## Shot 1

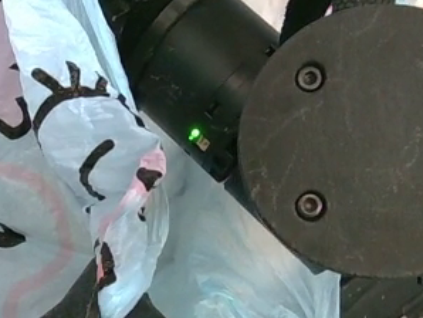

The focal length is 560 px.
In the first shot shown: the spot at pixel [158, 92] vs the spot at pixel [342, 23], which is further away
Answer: Depth comparison of the spot at pixel [158, 92] and the spot at pixel [342, 23]: the farther is the spot at pixel [158, 92].
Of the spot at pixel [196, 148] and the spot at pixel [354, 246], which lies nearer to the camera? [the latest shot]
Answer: Looking at the spot at pixel [196, 148] and the spot at pixel [354, 246], the camera sits closer to the spot at pixel [354, 246].
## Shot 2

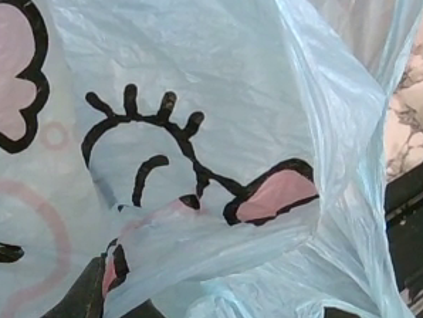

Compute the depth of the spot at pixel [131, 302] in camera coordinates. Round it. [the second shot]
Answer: Looking through the camera, the spot at pixel [131, 302] is about 4 inches away.
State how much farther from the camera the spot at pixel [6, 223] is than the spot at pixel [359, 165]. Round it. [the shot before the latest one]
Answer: Relative to the spot at pixel [359, 165], the spot at pixel [6, 223] is further back by 1 inch.
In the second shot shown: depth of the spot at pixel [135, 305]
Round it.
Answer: The distance between the lens and the spot at pixel [135, 305] is 4 inches.
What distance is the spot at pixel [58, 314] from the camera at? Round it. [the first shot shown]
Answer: By my estimate, the spot at pixel [58, 314] is 4 inches from the camera.
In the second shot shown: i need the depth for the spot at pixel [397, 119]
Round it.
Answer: The image puts the spot at pixel [397, 119] at a depth of 16 inches.
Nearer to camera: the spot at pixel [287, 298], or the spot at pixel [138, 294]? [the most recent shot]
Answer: The spot at pixel [287, 298] and the spot at pixel [138, 294] differ in depth, and the closer of them is the spot at pixel [138, 294].
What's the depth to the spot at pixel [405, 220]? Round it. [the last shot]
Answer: The spot at pixel [405, 220] lies at roughly 16 inches from the camera.
